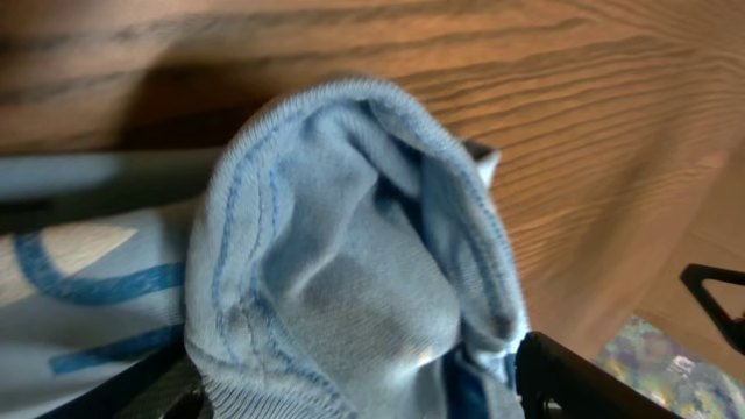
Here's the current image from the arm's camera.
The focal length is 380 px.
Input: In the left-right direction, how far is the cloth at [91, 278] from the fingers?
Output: 4.5 cm to the left
